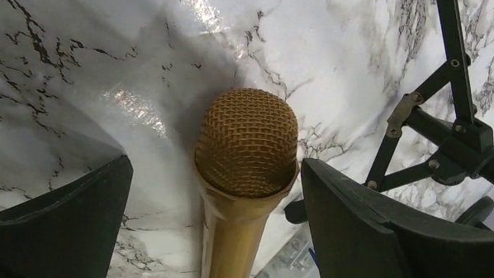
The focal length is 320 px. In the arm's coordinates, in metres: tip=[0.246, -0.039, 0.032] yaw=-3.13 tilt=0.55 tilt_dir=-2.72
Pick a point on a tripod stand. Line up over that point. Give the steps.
Tripod stand: pixel (463, 155)
Where the gripper would land: (218, 166)
Offset right in the image ≈ 0.141 m
Offset up in the image ≈ -0.024 m (measured parallel to the ground, though from here the point appears above the landing spot)
Image right, in the arm's axes = (cos(yaw), sin(yaw)) = (cos(-3.13), sin(-3.13)) = (-1.000, -0.012)
Image up, in the arm's axes = (-sin(yaw), cos(yaw)) = (0.012, -1.000)
Move = offset right × image right + offset up × image up = 0.141 × (-1.000, -0.012) + (-0.024) × (0.012, -1.000) = (-0.141, 0.022) m
New position = tip + move = (0.246, -0.039) + (-0.141, 0.022) = (0.105, -0.017) m
Distance to move = √((-0.141)² + 0.022²) = 0.143 m
Lined up before moving (within 0.02 m)? 0.143 ≥ 0.02, so no
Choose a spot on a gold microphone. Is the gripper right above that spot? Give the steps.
Gold microphone: pixel (244, 160)
Where the gripper would land: (218, 166)
Offset right in the image ≈ 0.004 m
Offset up in the image ≈ 0.015 m
Image right, in the arm's axes = (cos(yaw), sin(yaw)) = (cos(-3.13), sin(-3.13)) = (-1.000, -0.012)
Image up, in the arm's axes = (-sin(yaw), cos(yaw)) = (0.012, -1.000)
Move = offset right × image right + offset up × image up = 0.004 × (-1.000, -0.012) + 0.015 × (0.012, -1.000) = (-0.004, -0.015) m
New position = tip + move = (0.246, -0.039) + (-0.004, -0.015) = (0.242, -0.054) m
Distance to move = √((-0.004)² + (-0.015)²) = 0.016 m
Lined up (within 0.02 m)? 0.016 < 0.02, so yes
